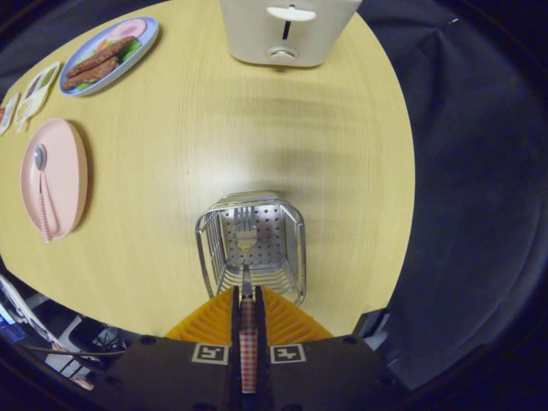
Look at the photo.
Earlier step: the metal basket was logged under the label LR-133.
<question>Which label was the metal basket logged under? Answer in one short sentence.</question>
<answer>The metal basket was logged under the label LR-133.</answer>
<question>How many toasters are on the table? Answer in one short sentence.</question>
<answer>There is one toaster on the table.</answer>
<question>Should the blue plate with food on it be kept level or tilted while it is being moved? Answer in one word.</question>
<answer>Level</answer>
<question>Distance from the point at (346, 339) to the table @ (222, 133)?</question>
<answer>9.7 inches</answer>
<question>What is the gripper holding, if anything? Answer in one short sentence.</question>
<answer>The gripper is holding a fork by its red and white checkered handle.</answer>
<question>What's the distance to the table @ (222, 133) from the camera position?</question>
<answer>8.9 inches</answer>
